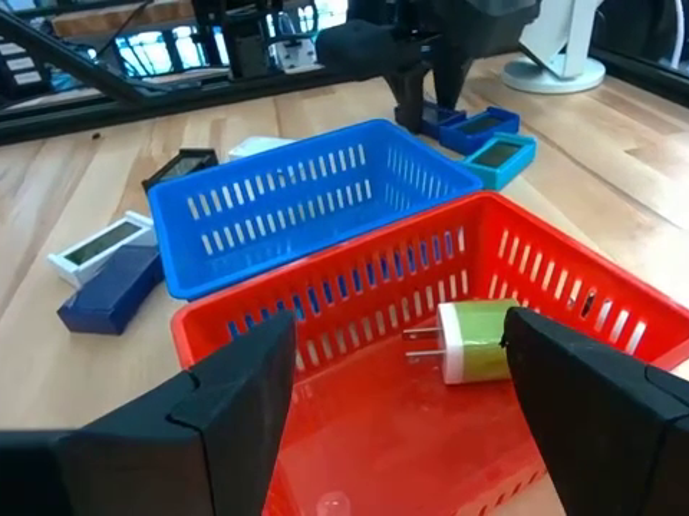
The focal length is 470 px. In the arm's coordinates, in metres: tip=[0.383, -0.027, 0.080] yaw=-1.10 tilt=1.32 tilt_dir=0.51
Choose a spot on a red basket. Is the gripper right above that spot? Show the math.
Red basket: at (405, 445)
Spot straight below the gripper: below the image
Gap right in the image: about -0.009 m
Gap up in the image: about 0.033 m
Image right, in the arm's axes = (cos(yaw), sin(yaw)) = (cos(-1.10), sin(-1.10)) = (0.454, -0.891)
Image up, in the arm's axes = (-sin(yaw), cos(yaw)) = (0.891, 0.454)
Move = gap right * image right + gap up * image up = -0.009 * (0.454, -0.891) + 0.033 * (0.891, 0.454) = (0.025, 0.023) m
Goal = tip + move = (0.383, -0.027) + (0.025, 0.023) = (0.408, -0.004) m
Length of the move = sqrt(0.025^2 + 0.023^2) = 0.034 m
Lined up (within 0.02 m)? 0.034 >= 0.02, so no
